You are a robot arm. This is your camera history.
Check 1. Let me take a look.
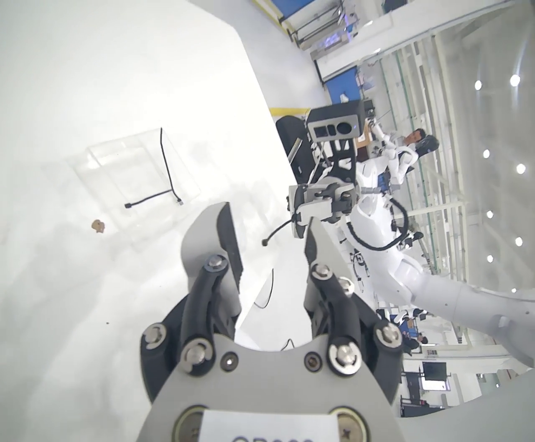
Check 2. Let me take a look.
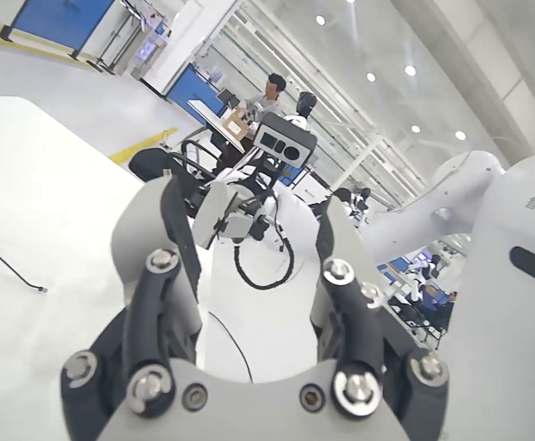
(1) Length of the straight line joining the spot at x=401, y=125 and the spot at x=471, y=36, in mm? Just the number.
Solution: 2203
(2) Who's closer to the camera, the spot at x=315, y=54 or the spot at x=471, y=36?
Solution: spot at x=471, y=36
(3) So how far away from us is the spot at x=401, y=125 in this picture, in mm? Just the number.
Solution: 5823
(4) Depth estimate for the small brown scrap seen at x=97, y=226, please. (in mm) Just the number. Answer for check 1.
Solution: 198
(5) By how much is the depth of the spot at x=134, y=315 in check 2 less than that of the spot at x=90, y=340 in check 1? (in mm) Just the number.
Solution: 102
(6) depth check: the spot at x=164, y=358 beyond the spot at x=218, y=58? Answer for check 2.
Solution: No
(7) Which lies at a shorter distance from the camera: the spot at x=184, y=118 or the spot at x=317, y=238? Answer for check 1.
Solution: spot at x=317, y=238
